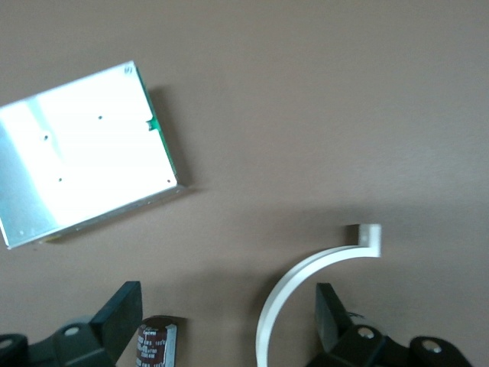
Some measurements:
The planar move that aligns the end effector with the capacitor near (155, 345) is 6 centimetres left and 6 centimetres down.
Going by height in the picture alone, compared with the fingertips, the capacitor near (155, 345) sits lower.
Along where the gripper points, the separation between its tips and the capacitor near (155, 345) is 5 centimetres.
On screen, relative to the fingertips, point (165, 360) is lower.
